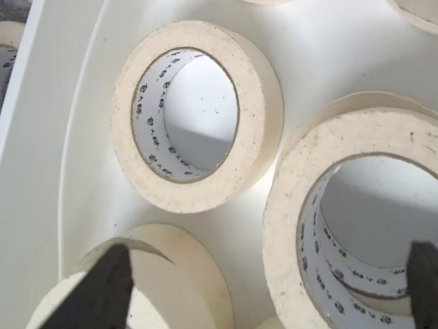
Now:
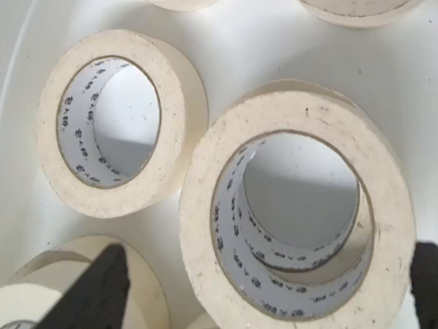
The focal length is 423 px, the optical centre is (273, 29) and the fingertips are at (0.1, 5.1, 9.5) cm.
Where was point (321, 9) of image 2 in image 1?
[422, 18]
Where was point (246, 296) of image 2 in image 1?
[332, 324]
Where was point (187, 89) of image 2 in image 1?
[267, 90]
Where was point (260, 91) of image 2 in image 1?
[354, 105]
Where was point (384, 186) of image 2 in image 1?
out of view
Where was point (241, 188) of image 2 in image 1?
[321, 201]
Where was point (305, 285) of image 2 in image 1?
[389, 315]
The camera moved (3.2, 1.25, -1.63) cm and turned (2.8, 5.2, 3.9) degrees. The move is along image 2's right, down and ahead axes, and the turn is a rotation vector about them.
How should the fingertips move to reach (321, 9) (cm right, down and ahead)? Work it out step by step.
In image 1: (422, 18)
Lens distortion: small
With the camera's turn undone = (422, 18) rotated by (-2.8, -5.2, -3.9) degrees = (380, 30)
Disparity in x = 380 - 321 = 59 px
Pixels from centre = 380 - 273 = 107 px
Depth = (focal length * move right - pixels from centre * move ahead) / disparity = (423 * 3.2 - 107 * (-1.63)) / 59 = (1353.6 - (-174.41)) / 59 = 1528.01 / 59 = 25.9 cm
Right of the camera = (x - centre x) * depth / focal length = (321 - 273) * 25.9 / 423 = 2.9 cm
Down from the camera = (y - centre y) * depth / focal length = (9 - 29) * 25.9 / 423 = -1.2 cm
From the fingertips = (right, down, depth) - fingertips = (2.9, -1.2, 25.9) - (0.1, 5.1, 9.5) = (2.8, -6.3, 16.4) cm
Between the fingers? no
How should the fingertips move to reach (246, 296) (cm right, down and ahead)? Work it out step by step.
In image 1: (332, 324)
Lens distortion: small
With the camera's turn undone = (332, 324) rotated by (-2.8, -5.2, -3.9) degrees = (316, 349)
Disparity in x = 316 - 246 = 70 px
Pixels from centre = 316 - 273 = 43 px
Depth = (focal length * move right - pixels from centre * move ahead) / disparity = (423 * 3.2 - 43 * (-1.63)) / 70 = (1353.6 - (-70.09)) / 70 = 1423.69 / 70 = 20.3 cm
Right of the camera ≈ -1.3 cm
Down from the camera ≈ 12.0 cm
From the fingertips = (right, down, depth) - fingertips = (-1.3, 12.0, 20.3) - (0.1, 5.1, 9.5) = (-1.4, 6.9, 10.8) cm
Between the fingers? no
